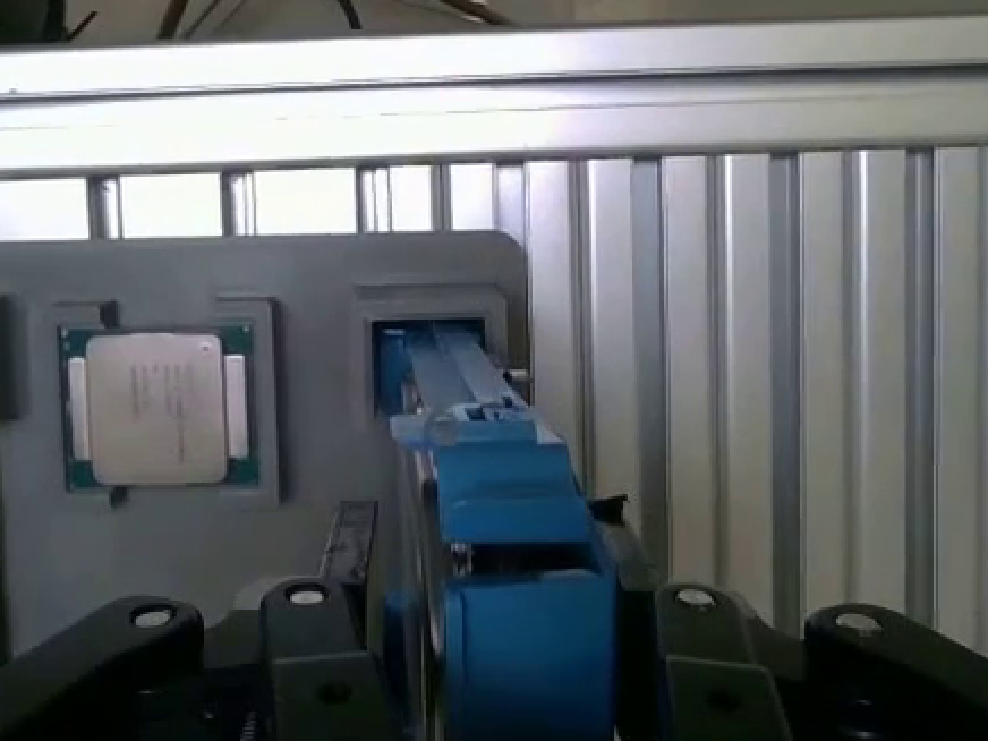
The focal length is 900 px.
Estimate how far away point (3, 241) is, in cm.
26.0
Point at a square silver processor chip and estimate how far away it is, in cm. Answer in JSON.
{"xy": [155, 384], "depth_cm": 24.9}
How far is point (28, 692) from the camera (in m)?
0.09
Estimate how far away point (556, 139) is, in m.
0.27
